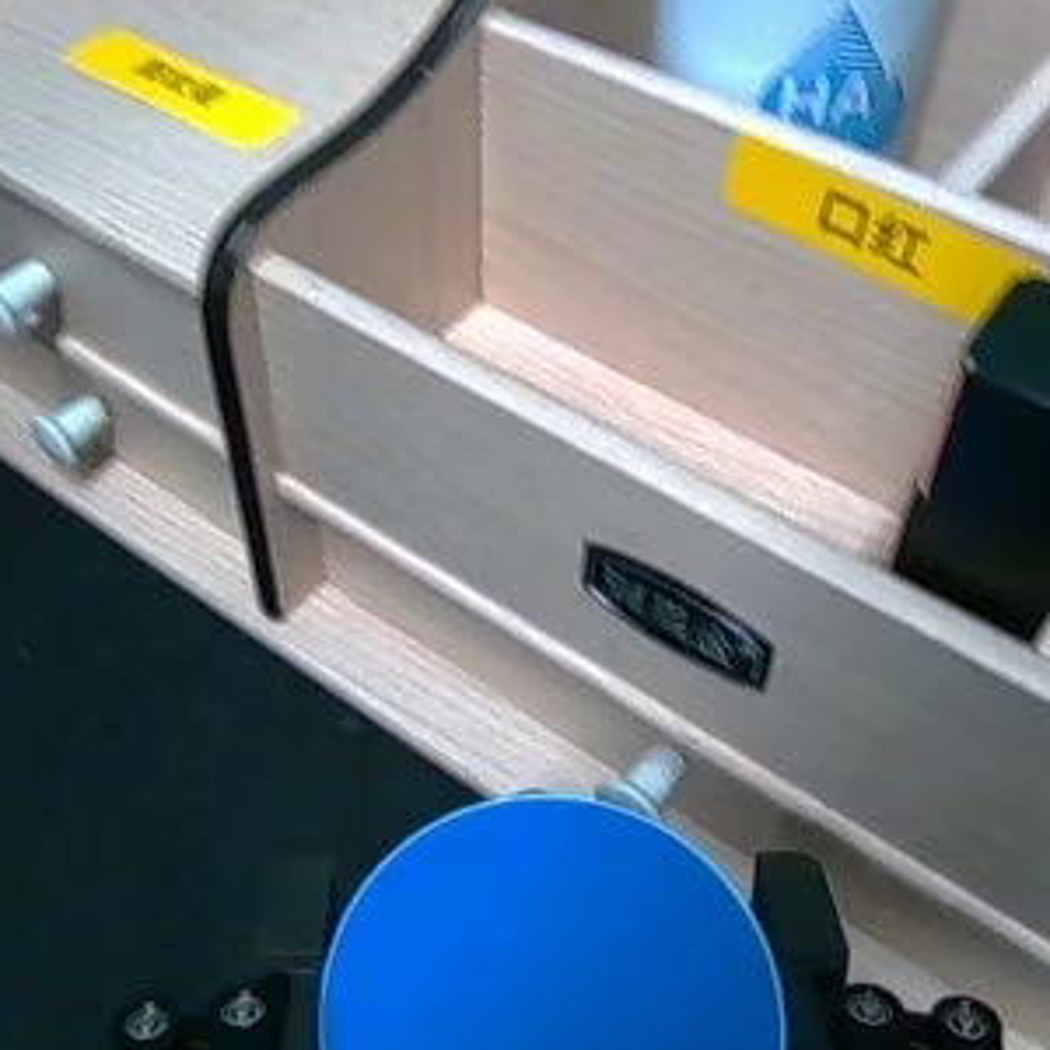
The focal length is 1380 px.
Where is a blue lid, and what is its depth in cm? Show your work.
Pixel: (547, 999)
Opposite edges: (322, 1002), (777, 992)
Apparent span = sqrt((777 - 322)^2 + (1002 - 992)^2) = 455 px
Physical span: about 4.6 cm
Distance from the camera = focal length * physical span / apparent span = 1380 * 4.6 / 455 = 14.0 cm
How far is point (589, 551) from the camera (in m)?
0.192
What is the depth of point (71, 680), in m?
0.261
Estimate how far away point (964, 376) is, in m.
0.145
